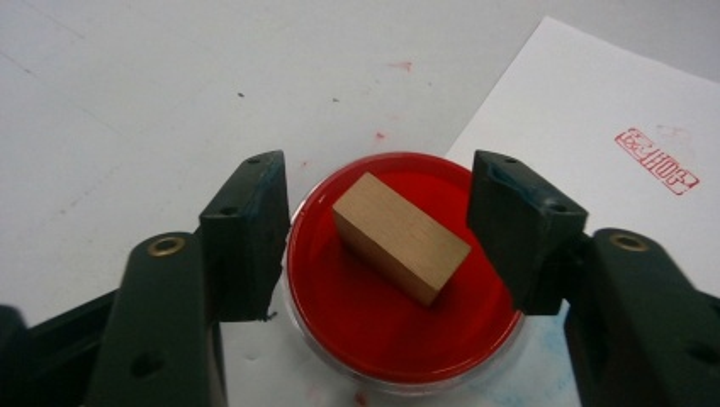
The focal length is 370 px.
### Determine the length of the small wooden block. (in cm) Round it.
Approx. 4 cm

